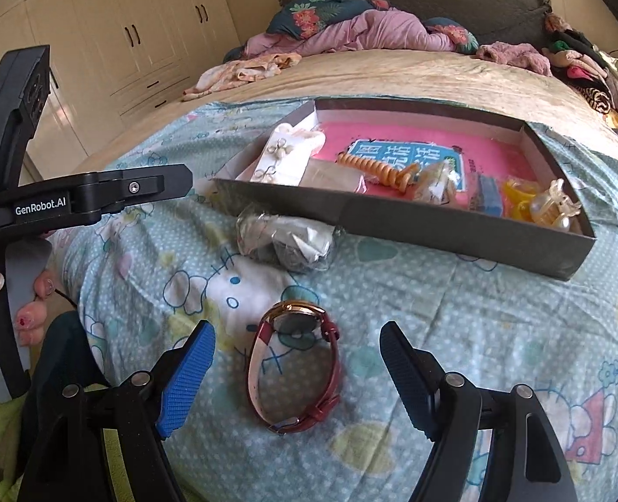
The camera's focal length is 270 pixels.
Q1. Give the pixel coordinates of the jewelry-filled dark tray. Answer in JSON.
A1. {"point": [451, 227]}

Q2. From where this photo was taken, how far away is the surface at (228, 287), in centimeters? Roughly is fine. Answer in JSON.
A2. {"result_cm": 18}

